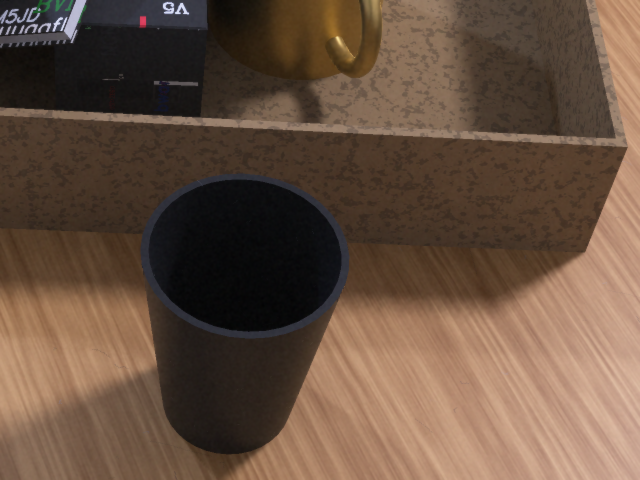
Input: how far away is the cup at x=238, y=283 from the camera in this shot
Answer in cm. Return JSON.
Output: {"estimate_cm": 63.6}
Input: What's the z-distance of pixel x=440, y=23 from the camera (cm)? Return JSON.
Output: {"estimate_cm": 81.0}
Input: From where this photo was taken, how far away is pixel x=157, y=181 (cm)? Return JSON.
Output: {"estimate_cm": 67.3}
